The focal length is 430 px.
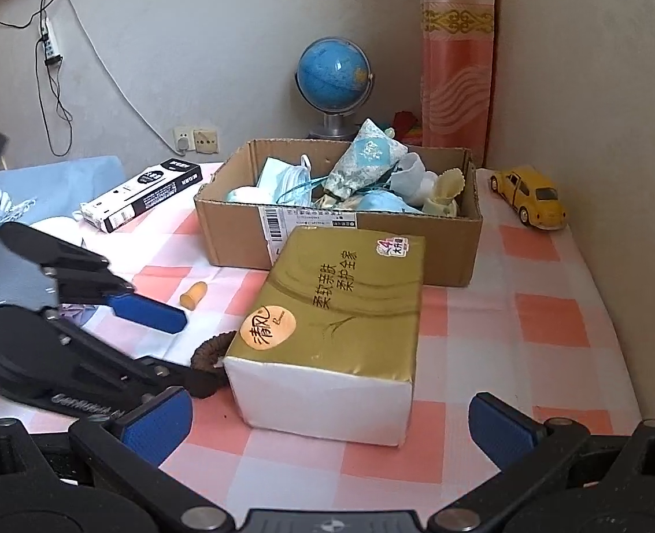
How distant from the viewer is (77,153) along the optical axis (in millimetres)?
1526

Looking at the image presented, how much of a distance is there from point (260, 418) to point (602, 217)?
0.33 metres

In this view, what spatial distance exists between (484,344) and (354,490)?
0.14m

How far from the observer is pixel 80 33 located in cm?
122.6

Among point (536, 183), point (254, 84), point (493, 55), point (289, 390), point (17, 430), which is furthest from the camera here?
point (254, 84)

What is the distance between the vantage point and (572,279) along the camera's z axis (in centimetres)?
33.4

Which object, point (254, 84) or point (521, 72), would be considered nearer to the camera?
point (521, 72)

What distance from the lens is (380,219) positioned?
0.31 meters

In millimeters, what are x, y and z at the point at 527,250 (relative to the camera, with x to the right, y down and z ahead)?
(186, -17, 373)

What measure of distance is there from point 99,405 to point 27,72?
72.30 inches

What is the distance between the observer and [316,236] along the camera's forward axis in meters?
0.29

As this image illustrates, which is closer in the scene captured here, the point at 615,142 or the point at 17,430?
the point at 17,430

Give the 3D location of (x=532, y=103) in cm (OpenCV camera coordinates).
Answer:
(29.9, -24.3, 55.3)

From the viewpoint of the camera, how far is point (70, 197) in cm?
81.4

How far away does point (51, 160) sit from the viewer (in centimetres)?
156.0

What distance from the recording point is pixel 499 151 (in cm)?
78.3

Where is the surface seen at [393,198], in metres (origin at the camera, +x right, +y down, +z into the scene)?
(0.052, -0.054, 0.339)

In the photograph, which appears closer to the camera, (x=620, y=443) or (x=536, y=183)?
(x=620, y=443)

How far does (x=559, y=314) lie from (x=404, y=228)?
0.14 m

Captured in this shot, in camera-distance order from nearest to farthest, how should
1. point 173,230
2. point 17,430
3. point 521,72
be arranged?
point 17,430 < point 173,230 < point 521,72

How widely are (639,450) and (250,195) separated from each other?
0.33 m

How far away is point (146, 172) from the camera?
0.53m

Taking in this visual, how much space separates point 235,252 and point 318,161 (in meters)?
0.14
